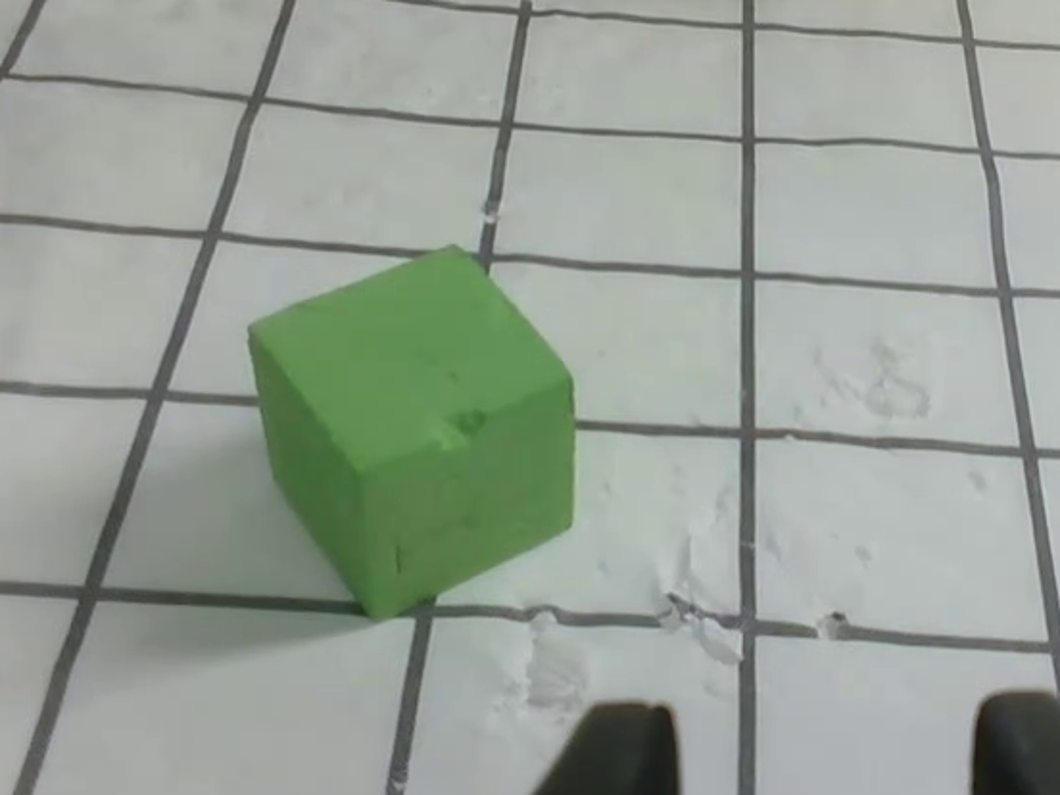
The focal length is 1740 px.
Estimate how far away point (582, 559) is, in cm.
26.6
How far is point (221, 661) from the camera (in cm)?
24.7
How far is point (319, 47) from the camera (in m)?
0.354
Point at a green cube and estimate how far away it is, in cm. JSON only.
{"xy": [413, 381], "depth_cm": 24.0}
